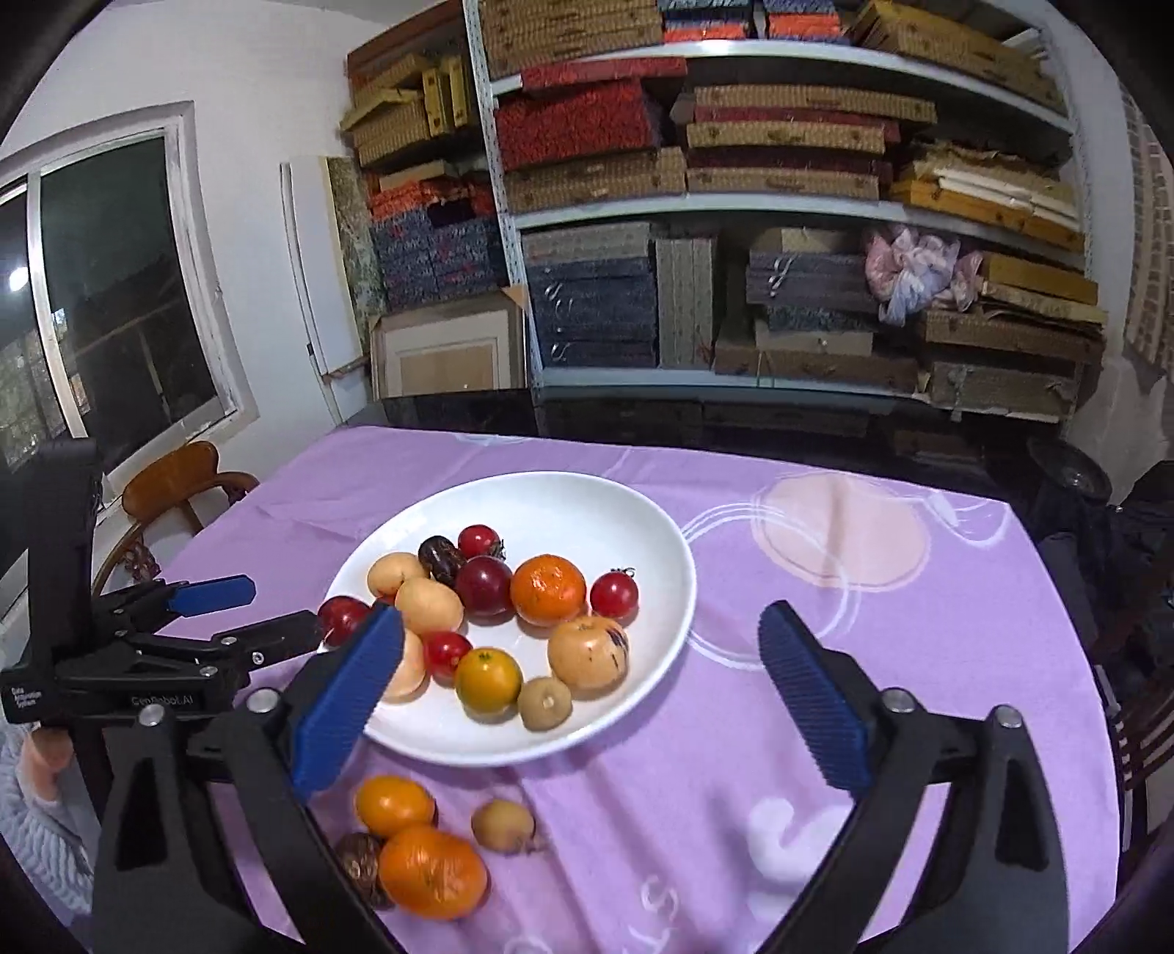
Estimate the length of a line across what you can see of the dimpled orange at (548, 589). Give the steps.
Actual size ~ 4.5 cm
Edges: (514, 607), (581, 574)
Size in the image = sqrt((581 - 514)**2 + (607 - 574)**2) = 75 px
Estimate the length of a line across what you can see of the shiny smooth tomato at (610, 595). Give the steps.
Actual size ~ 2.9 cm
Edges: (590, 595), (638, 595)
Size in the image = 638 - 590 = 48 px
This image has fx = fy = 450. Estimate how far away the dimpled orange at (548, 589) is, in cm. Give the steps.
Distance = focal length * actual size / size in the image = 450 * 4.5 / 75 = 27.0 cm
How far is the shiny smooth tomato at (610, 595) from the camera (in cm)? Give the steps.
Distance = focal length * actual size / size in the image = 450 * 2.9 / 48 = 27.2 cm
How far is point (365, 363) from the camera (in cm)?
155.1
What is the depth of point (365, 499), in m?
0.46
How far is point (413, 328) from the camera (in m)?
1.41
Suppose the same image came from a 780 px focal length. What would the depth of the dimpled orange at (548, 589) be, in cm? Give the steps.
Distance = focal length * actual size / size in the image = 780 * 4.5 / 75 = 46.8 cm
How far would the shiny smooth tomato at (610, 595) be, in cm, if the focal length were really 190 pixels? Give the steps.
Distance = focal length * actual size / size in the image = 190 * 2.9 / 48 = 11.5 cm
